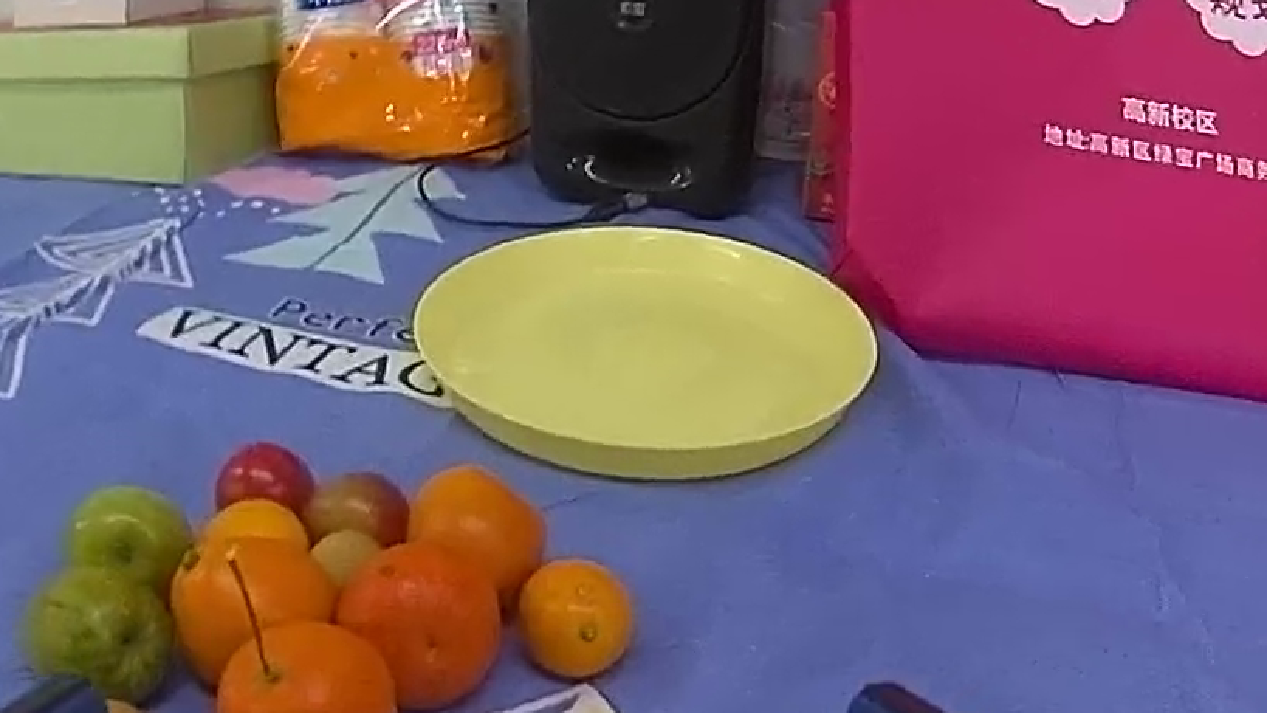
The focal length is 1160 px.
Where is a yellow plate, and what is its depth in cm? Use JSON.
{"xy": [609, 346], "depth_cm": 48.0}
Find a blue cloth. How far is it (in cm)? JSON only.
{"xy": [1219, 591], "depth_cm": 32.0}
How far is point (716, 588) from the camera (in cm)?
33.9
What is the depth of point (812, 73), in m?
0.675
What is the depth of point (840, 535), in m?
0.363
